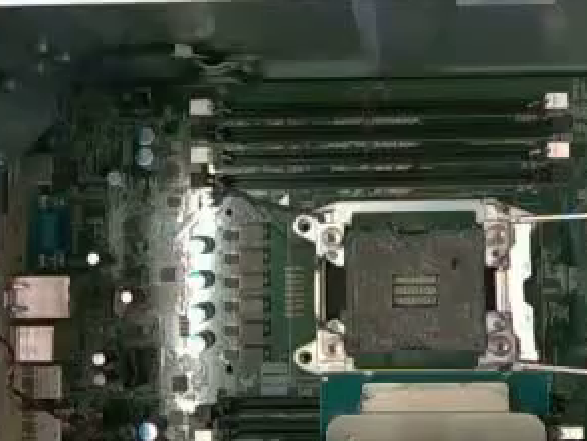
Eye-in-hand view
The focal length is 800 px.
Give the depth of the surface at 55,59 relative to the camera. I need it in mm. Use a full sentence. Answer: Relative to the camera, the surface at 55,59 sits at a depth of 302 mm.
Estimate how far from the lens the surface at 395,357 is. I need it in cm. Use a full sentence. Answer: In this image, the depth of the surface at 395,357 is roughly 33.6 cm.
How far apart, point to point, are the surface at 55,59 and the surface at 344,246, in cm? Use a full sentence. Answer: The distance of the surface at 55,59 from the surface at 344,246 is about 13.5 cm.
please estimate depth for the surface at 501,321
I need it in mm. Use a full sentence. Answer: The z-distance from the camera to the surface at 501,321 is 327 mm.
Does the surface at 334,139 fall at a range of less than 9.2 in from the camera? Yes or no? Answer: no
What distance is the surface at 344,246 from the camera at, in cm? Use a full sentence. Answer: The camera is separated from the surface at 344,246 by 34.0 cm.
